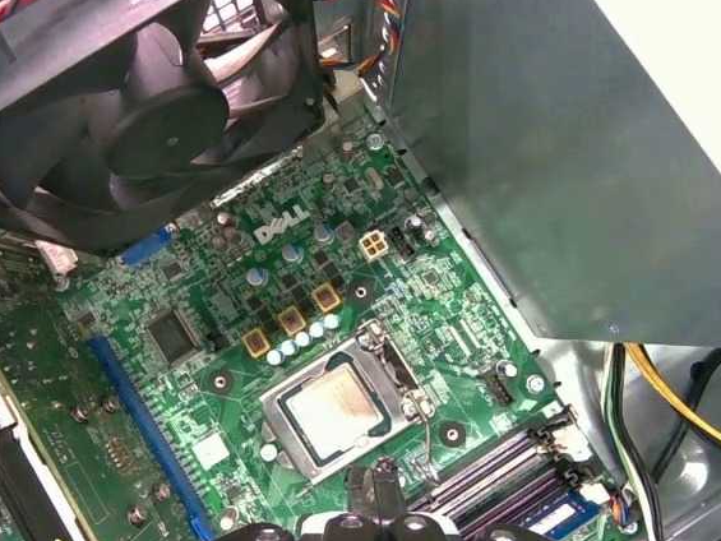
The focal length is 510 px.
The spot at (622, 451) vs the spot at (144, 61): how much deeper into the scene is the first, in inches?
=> 4.0 in
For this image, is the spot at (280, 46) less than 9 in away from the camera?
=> Yes
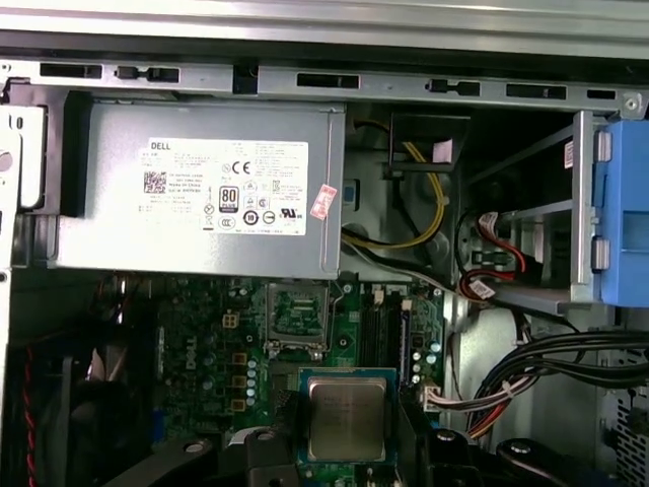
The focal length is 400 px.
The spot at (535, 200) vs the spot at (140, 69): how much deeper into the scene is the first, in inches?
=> 2.2 in
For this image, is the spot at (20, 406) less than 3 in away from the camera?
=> No
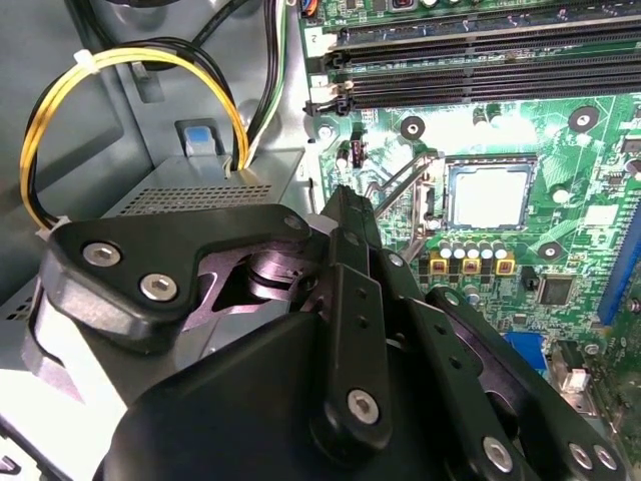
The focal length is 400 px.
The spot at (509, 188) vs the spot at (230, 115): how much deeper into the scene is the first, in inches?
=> 1.0 in
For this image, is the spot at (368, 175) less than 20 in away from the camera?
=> Yes
